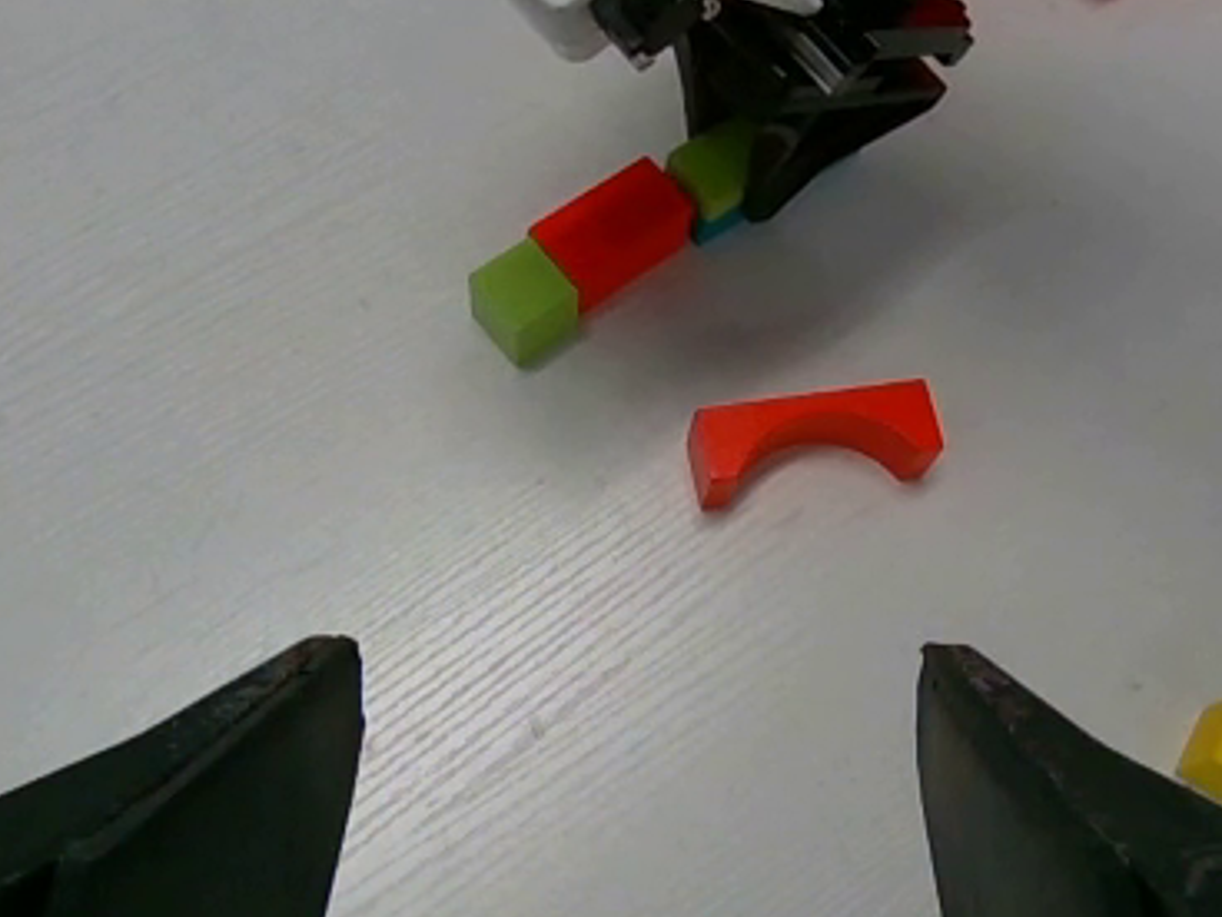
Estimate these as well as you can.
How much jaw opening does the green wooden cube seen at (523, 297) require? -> 2.9 centimeters.
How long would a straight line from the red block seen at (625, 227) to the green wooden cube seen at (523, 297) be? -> 4.3 centimeters.
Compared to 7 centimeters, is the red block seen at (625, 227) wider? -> No.
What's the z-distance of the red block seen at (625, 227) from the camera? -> 42.0 centimeters.
